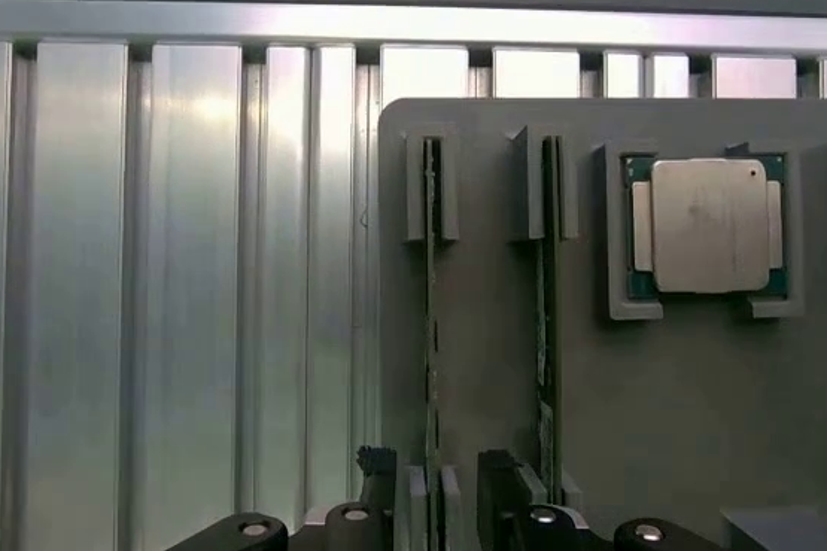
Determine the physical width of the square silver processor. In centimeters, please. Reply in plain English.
3.8 centimetres, roughly.
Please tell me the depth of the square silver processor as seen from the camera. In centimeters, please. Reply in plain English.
About 18.6 centimetres from the camera.
